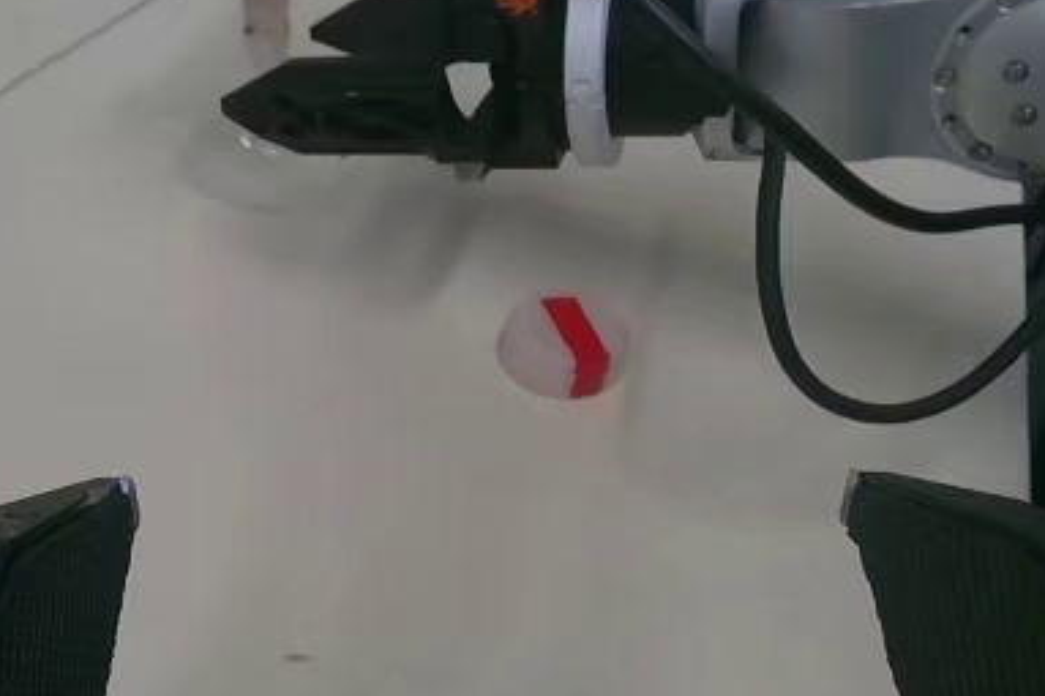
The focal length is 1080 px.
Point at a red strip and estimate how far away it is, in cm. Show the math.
Location: (566, 315)
Edges: (567, 297), (595, 391)
Size in the image = sqrt((595 - 567)^2 + (391 - 297)^2) = 98 px
True size ≈ 2.9 cm
Depth = focal length * true size / size in the image = 1080 * 2.9 / 98 = 32.0 cm
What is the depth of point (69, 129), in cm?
40.9
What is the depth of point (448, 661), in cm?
25.1
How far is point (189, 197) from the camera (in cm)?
38.0
